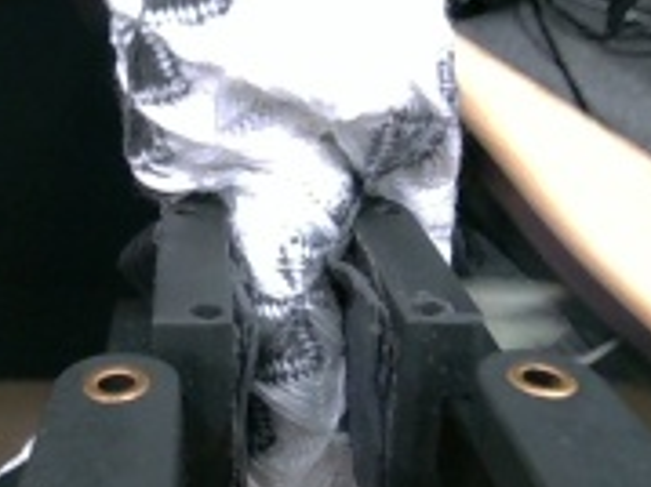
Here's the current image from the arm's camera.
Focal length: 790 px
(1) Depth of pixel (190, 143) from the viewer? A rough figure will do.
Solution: 9 cm.
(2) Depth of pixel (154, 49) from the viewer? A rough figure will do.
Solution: 9 cm.
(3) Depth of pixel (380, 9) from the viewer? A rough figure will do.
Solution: 9 cm.
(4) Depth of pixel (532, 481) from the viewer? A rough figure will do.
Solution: 6 cm.
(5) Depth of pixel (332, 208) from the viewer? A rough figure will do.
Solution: 9 cm.
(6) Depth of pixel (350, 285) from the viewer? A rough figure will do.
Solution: 9 cm.
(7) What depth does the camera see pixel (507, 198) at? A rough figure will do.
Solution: The depth is 45 cm.
